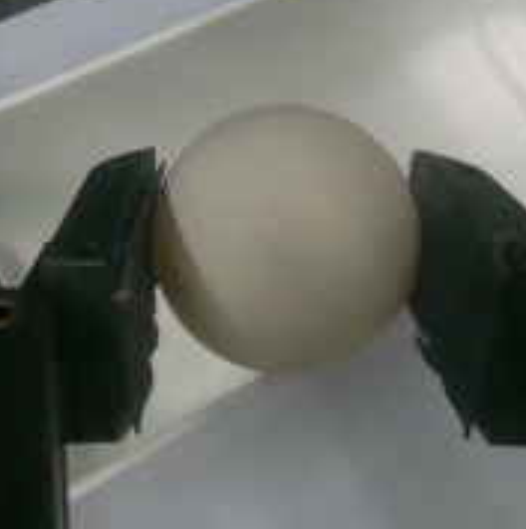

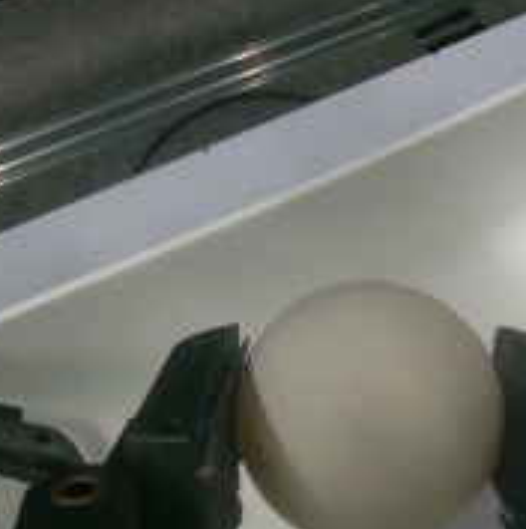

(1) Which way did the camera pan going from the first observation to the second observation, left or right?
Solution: left
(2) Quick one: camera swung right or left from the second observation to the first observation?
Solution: right
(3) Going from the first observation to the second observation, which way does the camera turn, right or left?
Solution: left
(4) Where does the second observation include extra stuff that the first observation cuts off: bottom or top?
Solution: top
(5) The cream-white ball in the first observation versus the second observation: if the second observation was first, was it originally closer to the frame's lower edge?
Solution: yes
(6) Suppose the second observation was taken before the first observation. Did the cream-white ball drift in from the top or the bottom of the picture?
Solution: the bottom
